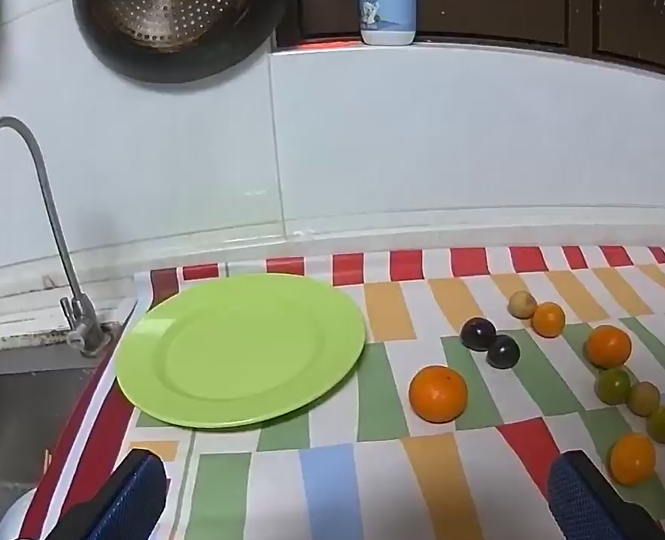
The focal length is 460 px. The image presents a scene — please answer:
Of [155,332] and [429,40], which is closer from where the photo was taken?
[155,332]

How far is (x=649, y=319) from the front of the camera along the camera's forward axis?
1.295 ft

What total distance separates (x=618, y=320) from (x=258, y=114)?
419 mm

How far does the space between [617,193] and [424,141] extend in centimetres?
27.6

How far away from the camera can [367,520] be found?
9.35 inches

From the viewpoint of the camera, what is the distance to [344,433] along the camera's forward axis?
30.3 centimetres

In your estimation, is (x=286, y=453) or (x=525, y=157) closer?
(x=286, y=453)

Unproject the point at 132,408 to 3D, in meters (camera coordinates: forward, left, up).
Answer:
(0.336, 0.163, -0.108)

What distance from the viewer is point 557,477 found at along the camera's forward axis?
0.305ft

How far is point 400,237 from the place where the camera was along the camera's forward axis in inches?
20.07

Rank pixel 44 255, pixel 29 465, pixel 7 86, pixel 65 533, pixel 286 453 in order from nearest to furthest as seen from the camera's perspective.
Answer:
pixel 65 533 → pixel 286 453 → pixel 29 465 → pixel 7 86 → pixel 44 255

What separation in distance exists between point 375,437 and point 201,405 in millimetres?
128

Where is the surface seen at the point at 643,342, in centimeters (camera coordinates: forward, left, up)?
(36.1, -29.3, -6.1)

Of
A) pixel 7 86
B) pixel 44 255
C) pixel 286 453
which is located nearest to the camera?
pixel 286 453

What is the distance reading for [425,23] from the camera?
47.9cm

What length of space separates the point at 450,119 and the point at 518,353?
26.1 cm

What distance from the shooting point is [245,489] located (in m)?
0.262

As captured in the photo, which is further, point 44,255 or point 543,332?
point 44,255

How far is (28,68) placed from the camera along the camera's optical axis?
1.291 feet

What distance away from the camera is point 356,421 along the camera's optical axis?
0.312 m

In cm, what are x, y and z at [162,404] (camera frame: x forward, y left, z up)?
(31.8, 12.8, -9.7)

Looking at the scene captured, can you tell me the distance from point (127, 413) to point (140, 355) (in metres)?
0.060

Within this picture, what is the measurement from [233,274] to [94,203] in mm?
185
